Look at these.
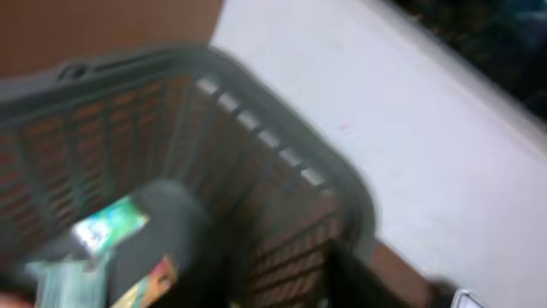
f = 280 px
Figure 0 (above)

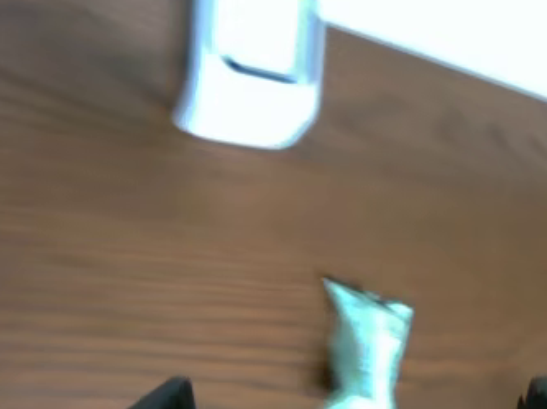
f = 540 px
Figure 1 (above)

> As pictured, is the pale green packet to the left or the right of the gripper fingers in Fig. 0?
left
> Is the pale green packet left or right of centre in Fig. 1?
right
